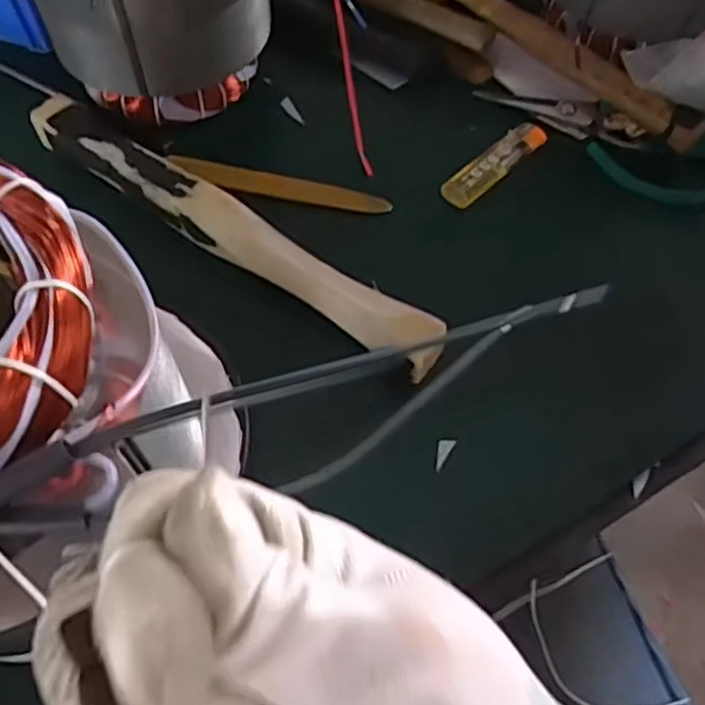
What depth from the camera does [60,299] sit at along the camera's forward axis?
0.658ft

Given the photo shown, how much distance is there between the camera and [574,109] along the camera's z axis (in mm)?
505

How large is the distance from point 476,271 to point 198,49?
1.154ft

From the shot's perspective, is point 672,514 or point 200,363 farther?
point 672,514

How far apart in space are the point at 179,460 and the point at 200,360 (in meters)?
0.090

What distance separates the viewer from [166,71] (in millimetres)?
469

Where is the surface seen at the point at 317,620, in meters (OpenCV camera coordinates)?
(-0.006, 0.049, 0.127)

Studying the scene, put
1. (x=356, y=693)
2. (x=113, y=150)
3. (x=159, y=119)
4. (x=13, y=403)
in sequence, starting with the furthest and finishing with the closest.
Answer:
(x=159, y=119) > (x=113, y=150) > (x=13, y=403) > (x=356, y=693)

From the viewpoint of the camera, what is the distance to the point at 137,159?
455mm

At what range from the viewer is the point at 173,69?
471 millimetres

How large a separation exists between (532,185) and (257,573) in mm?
578

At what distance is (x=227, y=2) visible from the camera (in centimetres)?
45.7

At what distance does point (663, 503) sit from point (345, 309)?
1.046m

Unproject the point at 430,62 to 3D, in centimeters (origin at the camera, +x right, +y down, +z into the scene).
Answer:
(6.0, -22.3, 53.4)

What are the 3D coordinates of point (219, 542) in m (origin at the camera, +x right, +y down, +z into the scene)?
(-0.024, 0.034, 0.126)

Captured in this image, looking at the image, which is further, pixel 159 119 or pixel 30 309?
pixel 159 119

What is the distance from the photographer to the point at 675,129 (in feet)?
1.538

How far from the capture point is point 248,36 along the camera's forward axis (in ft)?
1.589

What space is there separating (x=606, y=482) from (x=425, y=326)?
13.1 cm

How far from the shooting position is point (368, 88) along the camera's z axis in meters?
0.544

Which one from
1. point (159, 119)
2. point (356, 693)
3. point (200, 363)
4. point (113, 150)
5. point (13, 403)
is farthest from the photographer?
point (159, 119)

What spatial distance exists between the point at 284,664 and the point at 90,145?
419 mm

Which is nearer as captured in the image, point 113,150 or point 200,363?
point 200,363
